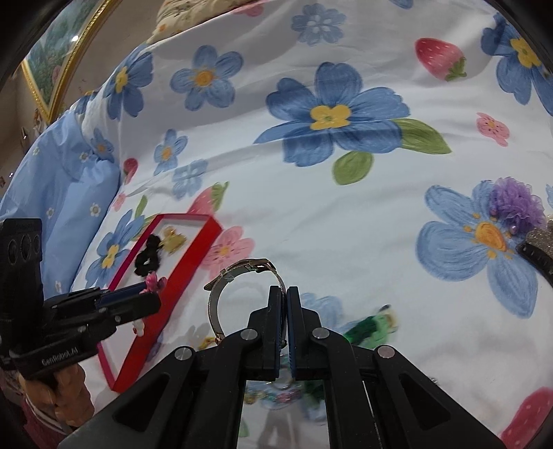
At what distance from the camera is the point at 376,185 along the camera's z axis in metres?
0.221

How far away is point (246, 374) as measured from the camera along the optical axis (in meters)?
0.067

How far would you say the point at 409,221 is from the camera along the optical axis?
0.590ft

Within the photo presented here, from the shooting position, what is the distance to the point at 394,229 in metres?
0.182

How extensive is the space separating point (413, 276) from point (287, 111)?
1.225ft

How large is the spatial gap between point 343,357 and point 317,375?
0.039 ft

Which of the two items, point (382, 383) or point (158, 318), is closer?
point (382, 383)

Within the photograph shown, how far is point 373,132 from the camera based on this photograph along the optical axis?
10.49 inches

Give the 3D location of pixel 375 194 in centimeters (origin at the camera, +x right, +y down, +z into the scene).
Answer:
(10.5, -4.7, 21.5)

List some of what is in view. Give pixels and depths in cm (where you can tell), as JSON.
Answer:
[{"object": "blue pillow", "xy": [62, 179]}, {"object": "tray", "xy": [178, 274], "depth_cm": 24.0}, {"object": "gold watch", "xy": [238, 273], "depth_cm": 14.3}]

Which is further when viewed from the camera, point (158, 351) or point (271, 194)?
point (271, 194)

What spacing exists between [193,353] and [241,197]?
0.862 feet

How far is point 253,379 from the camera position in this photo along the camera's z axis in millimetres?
67

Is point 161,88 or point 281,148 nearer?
point 281,148

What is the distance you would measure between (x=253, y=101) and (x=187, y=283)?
37.7 cm

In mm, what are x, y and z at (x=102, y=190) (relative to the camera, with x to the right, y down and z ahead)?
(-650, -170, 559)

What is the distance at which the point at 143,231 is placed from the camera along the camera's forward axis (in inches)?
16.07

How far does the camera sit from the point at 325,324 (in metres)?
0.160
